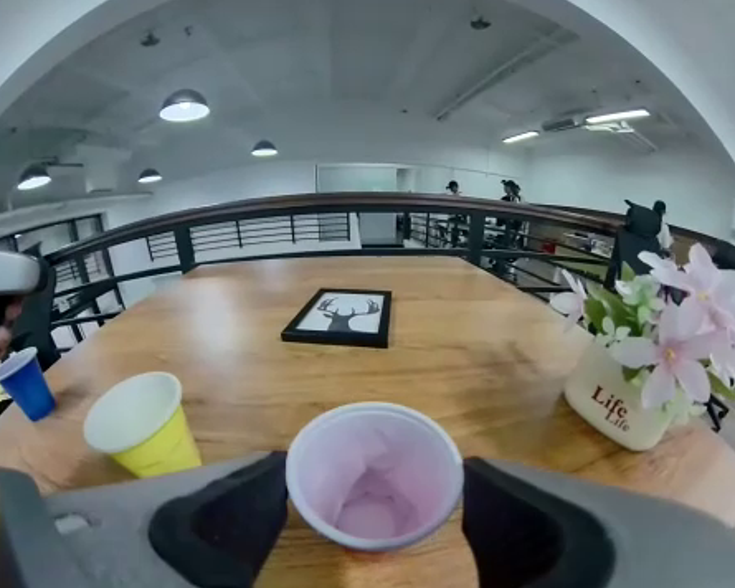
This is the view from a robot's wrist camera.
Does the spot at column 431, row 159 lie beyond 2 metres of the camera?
yes
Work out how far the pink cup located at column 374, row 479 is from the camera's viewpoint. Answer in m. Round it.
I'd say 0.10 metres.
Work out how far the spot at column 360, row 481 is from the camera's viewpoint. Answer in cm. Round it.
It's 10 centimetres away.
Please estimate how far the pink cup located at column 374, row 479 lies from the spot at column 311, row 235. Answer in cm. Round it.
I'd say 634 centimetres.
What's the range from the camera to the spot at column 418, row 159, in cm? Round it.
567 centimetres from the camera.
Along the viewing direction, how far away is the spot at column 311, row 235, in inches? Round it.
240 inches.
